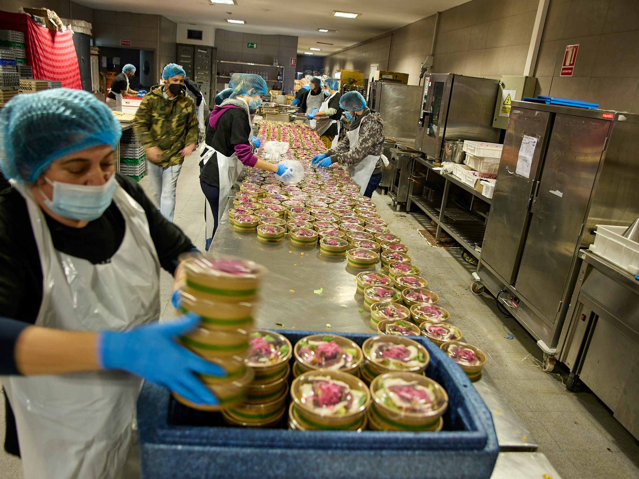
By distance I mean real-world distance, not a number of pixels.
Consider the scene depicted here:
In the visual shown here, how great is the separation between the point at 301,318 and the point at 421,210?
5543 millimetres

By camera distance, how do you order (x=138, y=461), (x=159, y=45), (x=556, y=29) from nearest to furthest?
(x=138, y=461), (x=556, y=29), (x=159, y=45)

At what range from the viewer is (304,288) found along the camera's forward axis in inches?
81.0

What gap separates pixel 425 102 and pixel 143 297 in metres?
5.95

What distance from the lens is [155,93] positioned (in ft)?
13.6

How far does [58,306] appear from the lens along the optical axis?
39.5 inches

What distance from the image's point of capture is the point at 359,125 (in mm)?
4964

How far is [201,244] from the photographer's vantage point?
4934mm

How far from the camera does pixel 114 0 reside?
36.5ft

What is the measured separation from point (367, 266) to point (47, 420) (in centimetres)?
159

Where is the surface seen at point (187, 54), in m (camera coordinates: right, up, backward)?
(-4.61, 6.47, -15.12)

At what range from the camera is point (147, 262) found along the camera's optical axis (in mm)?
1189

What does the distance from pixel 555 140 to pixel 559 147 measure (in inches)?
3.6

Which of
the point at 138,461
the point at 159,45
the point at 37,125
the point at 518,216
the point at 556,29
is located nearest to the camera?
the point at 37,125

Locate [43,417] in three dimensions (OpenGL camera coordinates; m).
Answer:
(-0.66, -0.43, -1.03)

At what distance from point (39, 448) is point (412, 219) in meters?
6.02

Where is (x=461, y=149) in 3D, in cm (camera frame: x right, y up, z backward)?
(171, 108, -526)

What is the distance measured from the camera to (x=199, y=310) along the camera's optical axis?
0.78 metres

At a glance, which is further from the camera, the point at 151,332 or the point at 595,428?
the point at 595,428

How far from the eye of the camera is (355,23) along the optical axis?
1118 centimetres

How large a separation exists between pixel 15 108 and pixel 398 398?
3.64 feet

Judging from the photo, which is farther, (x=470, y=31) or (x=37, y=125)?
(x=470, y=31)

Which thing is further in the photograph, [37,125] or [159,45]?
[159,45]
